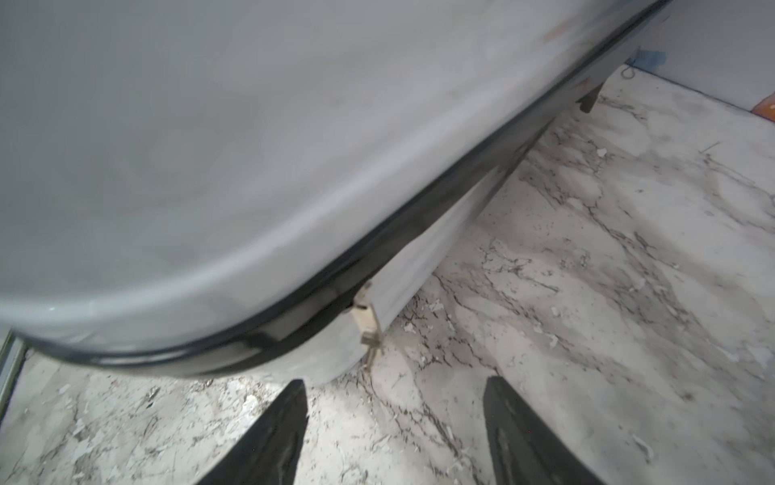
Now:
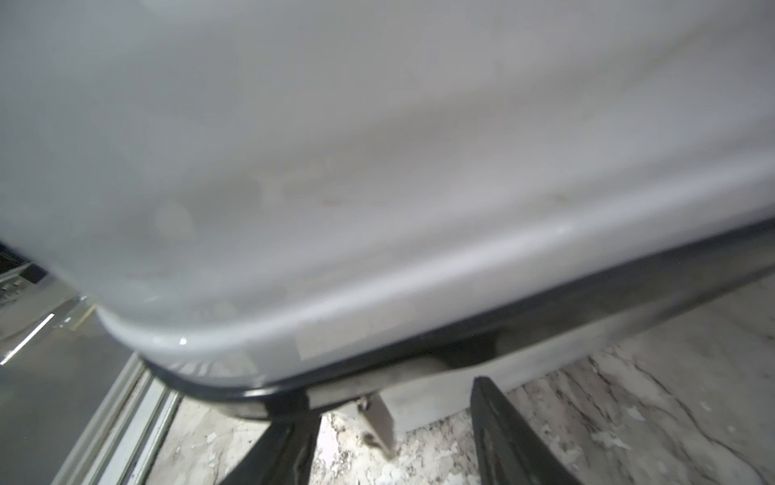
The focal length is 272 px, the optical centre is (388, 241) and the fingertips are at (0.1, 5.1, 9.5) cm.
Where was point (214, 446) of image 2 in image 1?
[69, 393]
